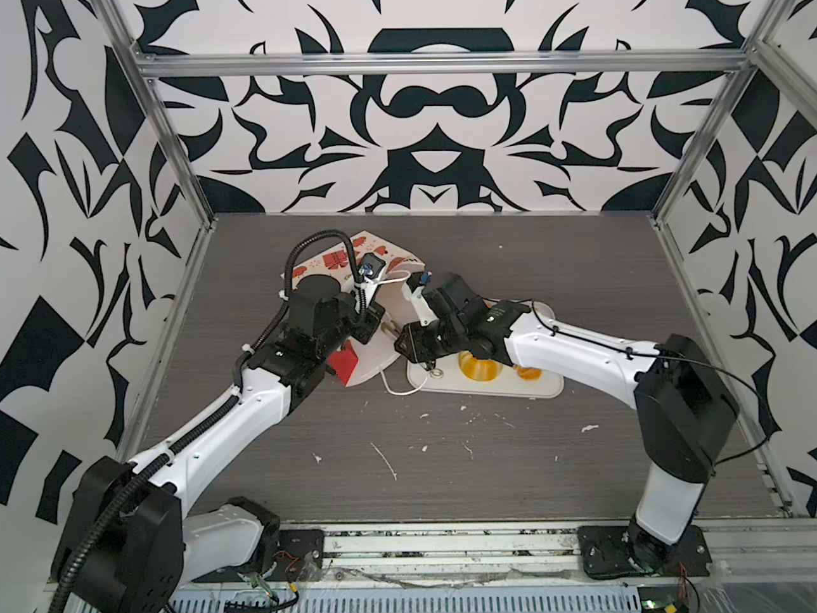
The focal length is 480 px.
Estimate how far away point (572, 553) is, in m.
0.762
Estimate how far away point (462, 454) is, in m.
0.858
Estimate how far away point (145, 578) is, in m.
0.410
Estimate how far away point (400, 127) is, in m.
1.089
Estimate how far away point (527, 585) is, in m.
0.727
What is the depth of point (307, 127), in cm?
109.0
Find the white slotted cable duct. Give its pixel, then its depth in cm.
(186, 606), 71.1 cm
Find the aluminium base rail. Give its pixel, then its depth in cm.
(803, 553), 76.9 cm
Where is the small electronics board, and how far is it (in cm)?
(668, 605), 71.2 cm
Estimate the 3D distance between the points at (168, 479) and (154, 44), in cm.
85.3
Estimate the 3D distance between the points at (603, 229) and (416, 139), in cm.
54.3
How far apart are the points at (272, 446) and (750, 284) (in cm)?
97.3
